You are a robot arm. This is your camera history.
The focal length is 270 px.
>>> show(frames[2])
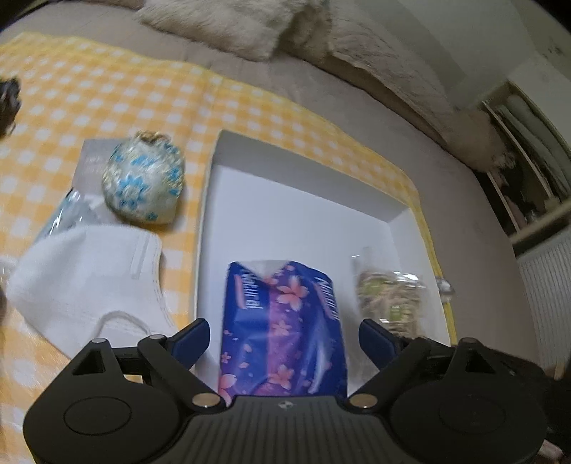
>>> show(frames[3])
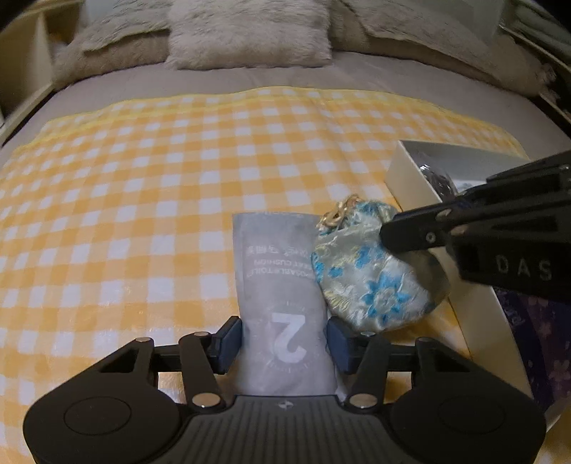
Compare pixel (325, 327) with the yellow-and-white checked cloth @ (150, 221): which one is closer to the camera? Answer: pixel (325, 327)
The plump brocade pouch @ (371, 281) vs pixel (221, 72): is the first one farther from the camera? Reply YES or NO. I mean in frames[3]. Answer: NO
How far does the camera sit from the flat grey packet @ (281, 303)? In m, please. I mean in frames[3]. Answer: 0.14 m
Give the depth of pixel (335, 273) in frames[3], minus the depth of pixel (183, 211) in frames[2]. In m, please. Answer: -0.10 m
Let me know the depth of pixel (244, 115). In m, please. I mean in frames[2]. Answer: 0.36 m
